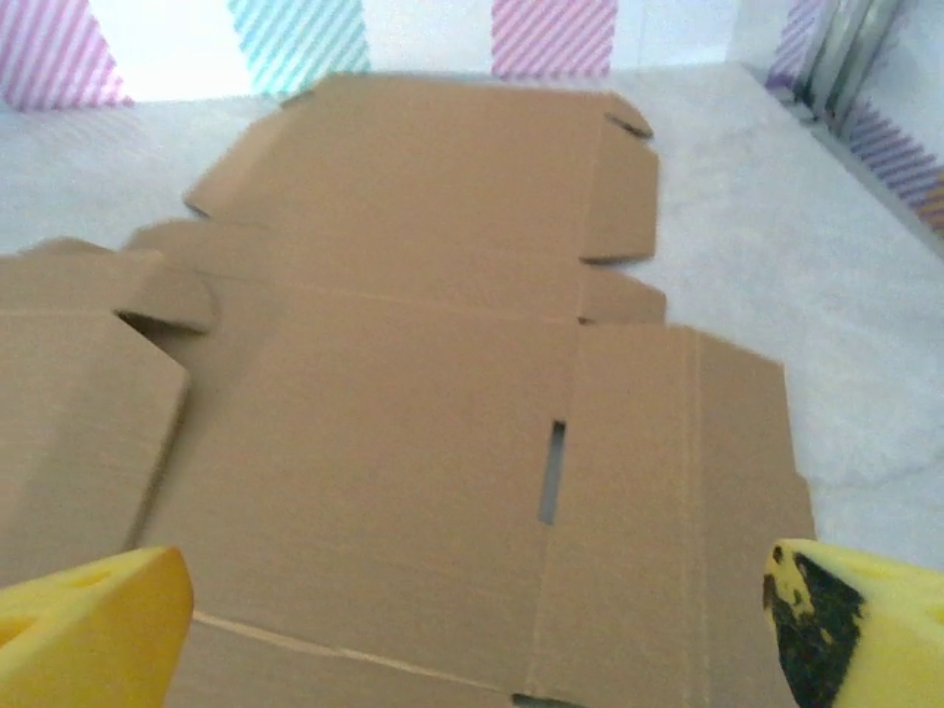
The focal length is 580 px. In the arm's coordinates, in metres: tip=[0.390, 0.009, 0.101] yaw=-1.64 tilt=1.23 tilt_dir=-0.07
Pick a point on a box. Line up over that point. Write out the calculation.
Box: at (453, 472)
Where the gripper would land: (478, 705)
Error right in the image ≈ -0.008 m
Error up in the image ≈ 0.069 m
Image right, in the arm's axes = (cos(yaw), sin(yaw)) = (cos(-1.64), sin(-1.64)) = (-0.069, -0.998)
Image up, in the arm's axes = (-sin(yaw), cos(yaw)) = (0.998, -0.069)
Move = error right × image right + error up × image up = -0.008 × (-0.069, -0.998) + 0.069 × (0.998, -0.069) = (0.069, 0.003) m
New position = tip + move = (0.390, 0.009) + (0.069, 0.003) = (0.459, 0.012) m
Length of the move = √(0.069² + 0.003²) = 0.069 m
Lined up before the move (within 0.02 m)? 0.069 ≥ 0.02, so no
